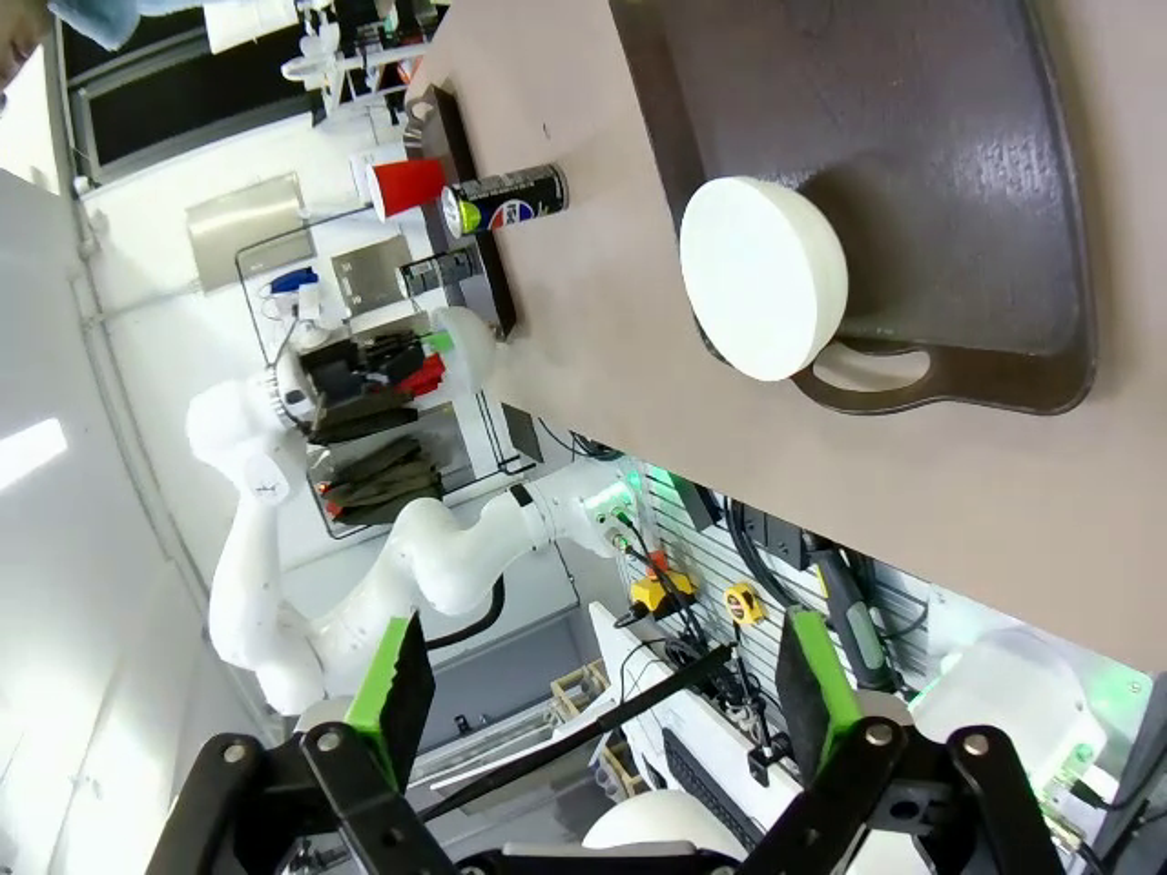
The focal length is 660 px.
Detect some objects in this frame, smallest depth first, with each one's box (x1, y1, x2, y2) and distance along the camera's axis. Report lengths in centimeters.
1. dark brown tray: [611, 0, 1096, 414], 24.9 cm
2. white bowl: [680, 177, 848, 381], 31.5 cm
3. black soda can: [441, 164, 567, 237], 57.4 cm
4. yellow tape measure: [724, 583, 766, 625], 87.2 cm
5. dark brown tray: [403, 86, 516, 339], 88.4 cm
6. red cup: [367, 159, 447, 221], 92.3 cm
7. black keyboard: [662, 727, 762, 851], 121.1 cm

